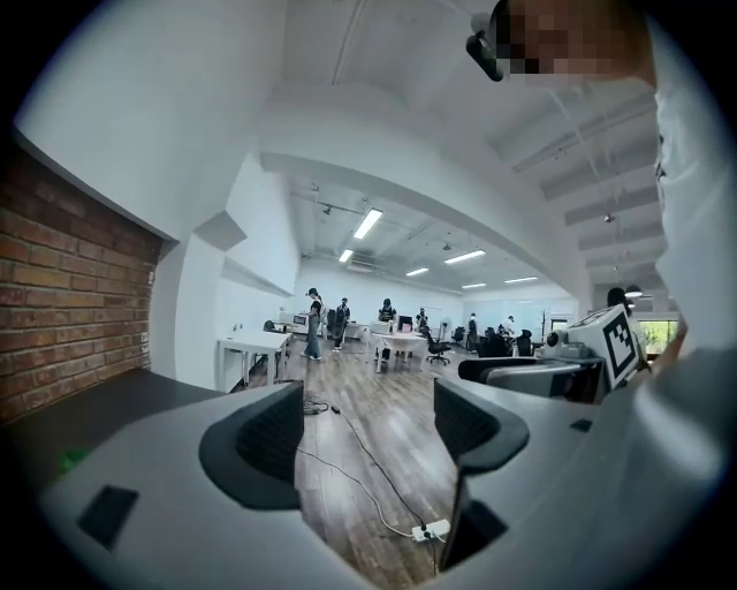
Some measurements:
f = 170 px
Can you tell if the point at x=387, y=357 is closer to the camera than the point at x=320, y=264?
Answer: yes
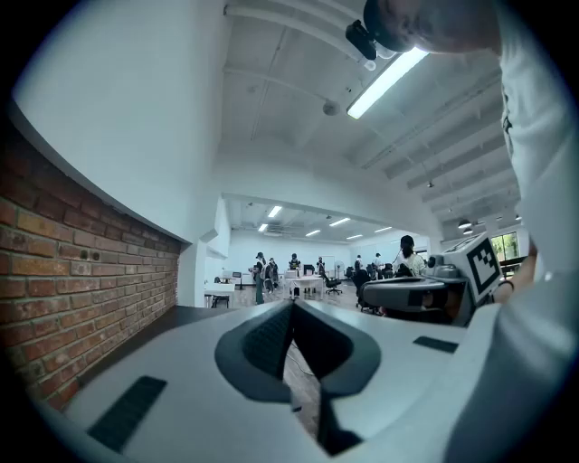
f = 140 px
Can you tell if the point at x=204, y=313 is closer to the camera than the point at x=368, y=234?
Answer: yes
